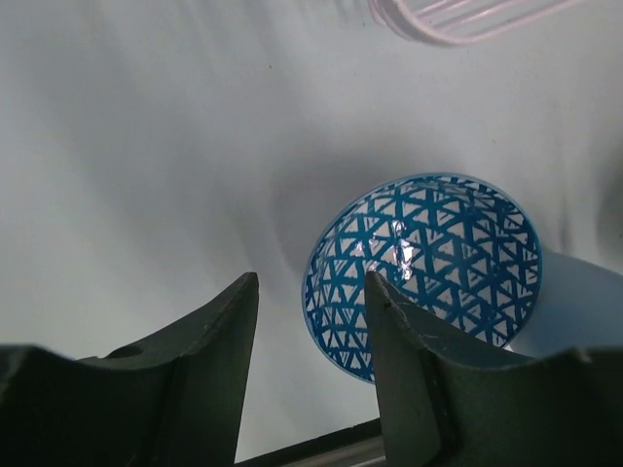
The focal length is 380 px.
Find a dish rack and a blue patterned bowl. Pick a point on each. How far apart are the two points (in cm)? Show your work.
Dish rack: at (433, 21), depth ≈ 19.3 cm
Blue patterned bowl: at (446, 237), depth ≈ 20.5 cm
Difference in the image plane ≈ 11.1 cm
Depth difference = 20.5 − 19.3 = 1.2 cm
Distance = √(difference in the image plane² + depth difference²) = √(11.1² + 1.2²) = 11.2 cm
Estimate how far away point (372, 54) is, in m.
0.20
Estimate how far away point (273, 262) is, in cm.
23.5
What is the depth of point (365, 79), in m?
0.20
